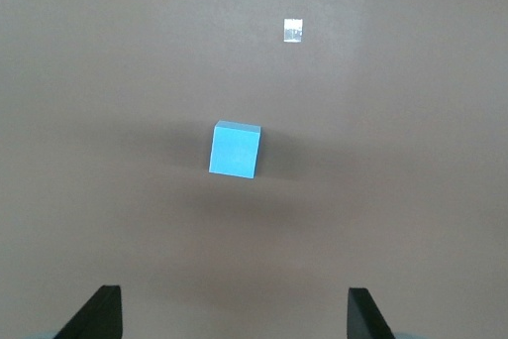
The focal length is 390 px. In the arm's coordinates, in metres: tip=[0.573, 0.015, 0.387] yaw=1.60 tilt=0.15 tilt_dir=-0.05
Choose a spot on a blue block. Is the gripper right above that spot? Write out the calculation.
Blue block: pixel (236, 141)
Spot straight below the gripper: (255, 135)
Error right in the picture: about -0.025 m
Error up in the picture: about -0.007 m
Picture right, in the arm's axes = (cos(yaw), sin(yaw)) = (cos(1.60), sin(1.60)) = (-0.029, 1.000)
Picture up, in the arm's axes = (-sin(yaw), cos(yaw)) = (-1.000, -0.029)
Move = error right * picture right + error up * picture up = -0.025 * (-0.029, 1.000) + (-0.007) * (-1.000, -0.029) = (0.008, -0.025) m
Target = tip + move = (0.573, 0.015) + (0.008, -0.025) = (0.581, -0.010) m
Length of the move = sqrt(0.008^2 + (-0.025)^2) = 0.026 m
Lined up (within 0.02 m)? 0.026 >= 0.02, so no
